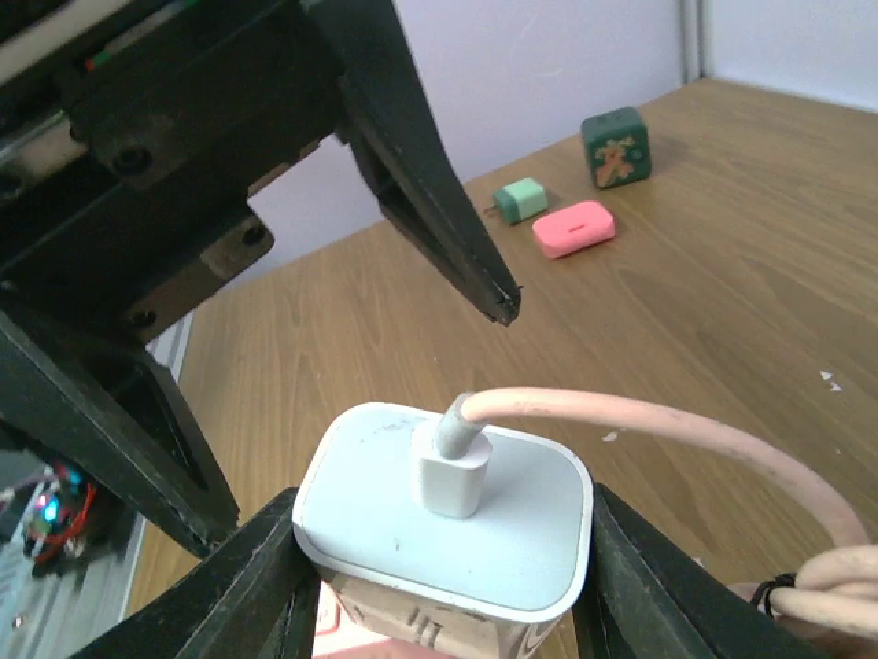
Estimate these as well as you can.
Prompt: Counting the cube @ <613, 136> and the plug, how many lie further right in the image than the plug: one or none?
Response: one

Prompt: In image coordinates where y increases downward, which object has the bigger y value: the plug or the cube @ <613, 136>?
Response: the plug

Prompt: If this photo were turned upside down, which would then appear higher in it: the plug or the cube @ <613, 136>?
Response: the plug

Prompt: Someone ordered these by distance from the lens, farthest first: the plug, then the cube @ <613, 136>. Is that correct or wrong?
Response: wrong

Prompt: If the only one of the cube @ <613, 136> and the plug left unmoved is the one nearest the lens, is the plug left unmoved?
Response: yes

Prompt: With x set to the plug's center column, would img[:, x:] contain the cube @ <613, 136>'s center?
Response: yes

